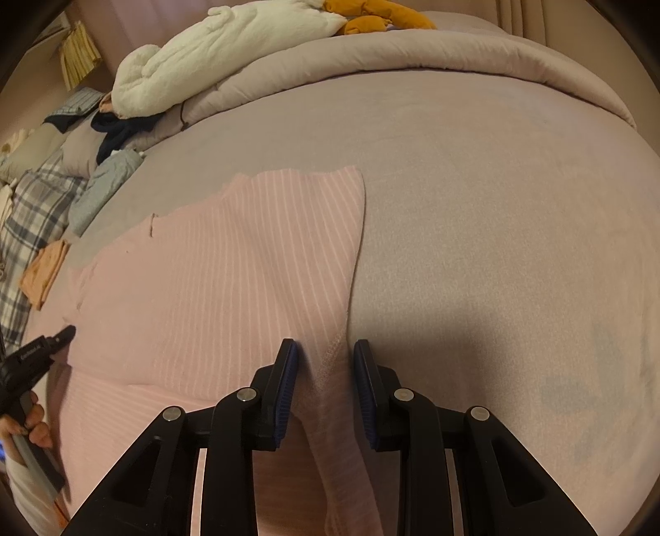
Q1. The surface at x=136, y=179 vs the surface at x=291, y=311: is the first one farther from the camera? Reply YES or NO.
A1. YES.

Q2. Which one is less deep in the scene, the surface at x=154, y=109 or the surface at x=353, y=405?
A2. The surface at x=353, y=405.

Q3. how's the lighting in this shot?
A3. it's fairly dim and warm, with a soft shadow on the bed near the gripper.

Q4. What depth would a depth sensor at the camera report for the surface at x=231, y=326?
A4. 5 inches.

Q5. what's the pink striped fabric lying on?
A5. it's lying on the greyish bed.

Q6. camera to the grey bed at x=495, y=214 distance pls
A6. 4 inches.

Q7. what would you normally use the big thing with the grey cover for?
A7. sleeping or resting on

